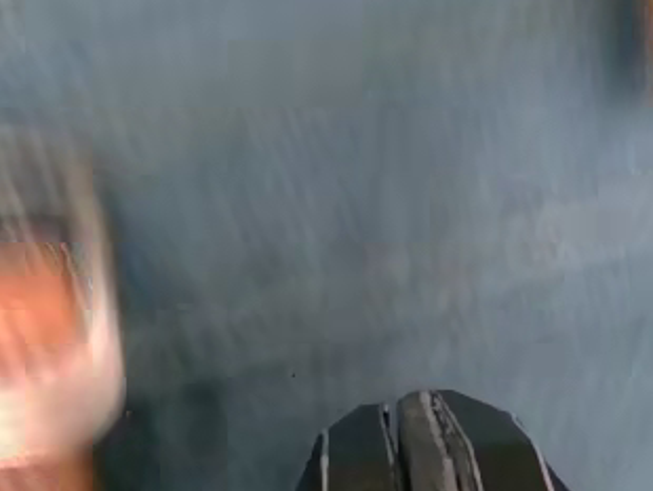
Query: What's the distance to the point at <483, 239> from the camera position, in mm? Just the number.
Result: 144
Query: Estimate the camera's range to the point at <327, 156>. Report lengths in mm. Just the number.
Result: 153
Query: From the camera's point of view, is the point at <251, 220> more than 90 mm away? Return a boolean.
Result: True
Query: distance from camera to the point at <142, 209>, in mm? Just the number.
Result: 147
Query: How far does the camera sit from the point at <196, 342>, in mm? Just the number.
Result: 133
Query: I'd like to know the distance between the point at <500, 213> and the point at <483, 239>. Report lengths in mm. Just the number.
Result: 6
